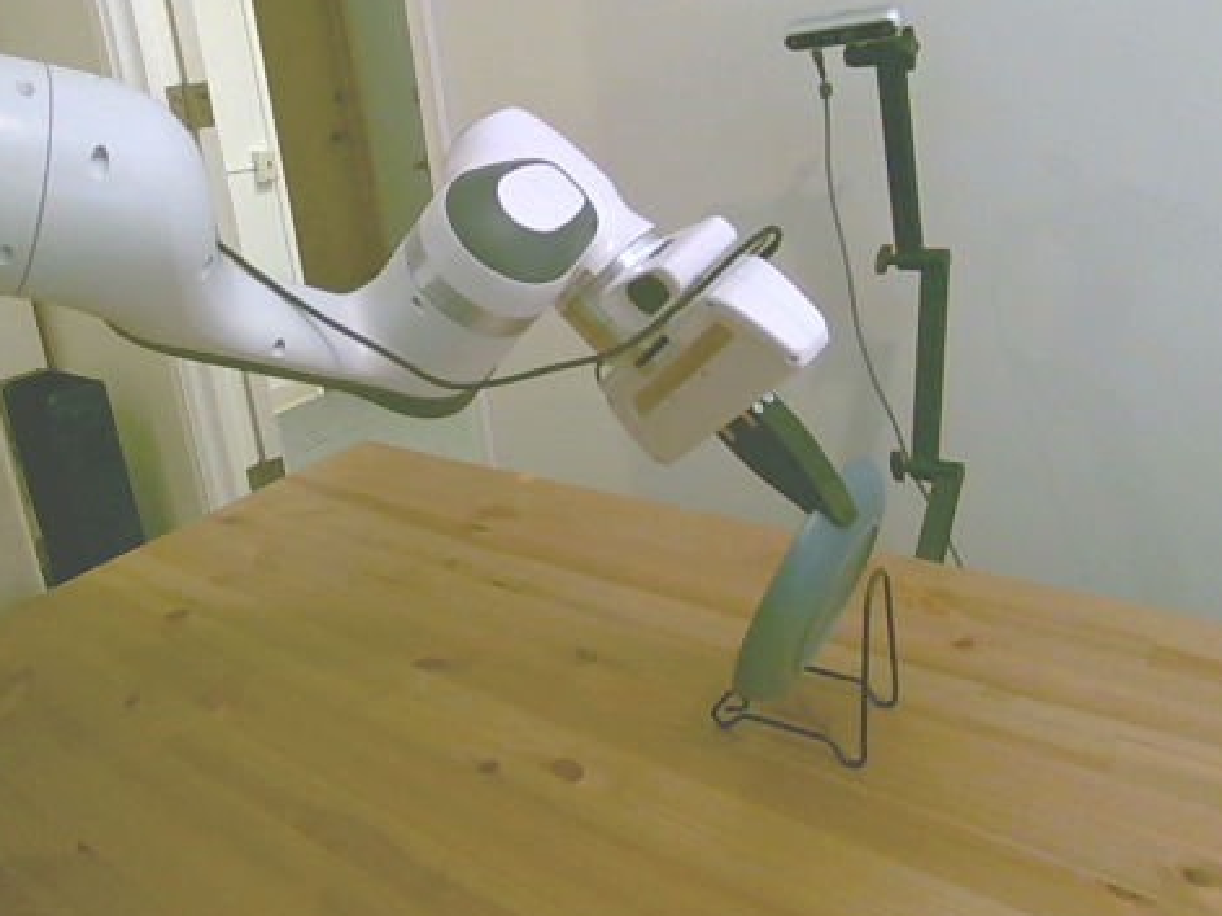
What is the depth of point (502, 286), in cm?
57.2
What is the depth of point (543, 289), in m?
0.582
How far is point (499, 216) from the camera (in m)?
0.568
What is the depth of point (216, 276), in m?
0.529
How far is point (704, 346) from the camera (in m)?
0.632
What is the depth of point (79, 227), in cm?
44.0
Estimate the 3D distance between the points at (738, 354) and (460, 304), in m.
0.169
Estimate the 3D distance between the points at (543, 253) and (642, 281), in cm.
7.3
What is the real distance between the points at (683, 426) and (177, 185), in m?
0.376
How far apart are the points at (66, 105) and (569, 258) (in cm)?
27.7
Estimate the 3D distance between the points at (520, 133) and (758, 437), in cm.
24.8
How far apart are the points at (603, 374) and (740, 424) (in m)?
0.127
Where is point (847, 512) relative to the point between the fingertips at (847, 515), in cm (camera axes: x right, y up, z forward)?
-0.3, 0.3, -0.9
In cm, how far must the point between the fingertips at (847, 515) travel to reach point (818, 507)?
2.0
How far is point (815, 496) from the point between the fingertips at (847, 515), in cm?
2.7
